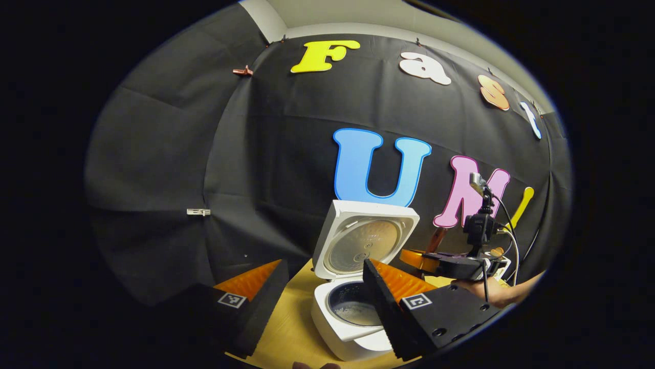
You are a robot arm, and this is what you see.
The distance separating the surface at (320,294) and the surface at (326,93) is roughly 28.4in.
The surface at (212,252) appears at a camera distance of 20.6in.
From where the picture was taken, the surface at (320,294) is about 12.4in away.
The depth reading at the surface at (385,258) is 16.4in.
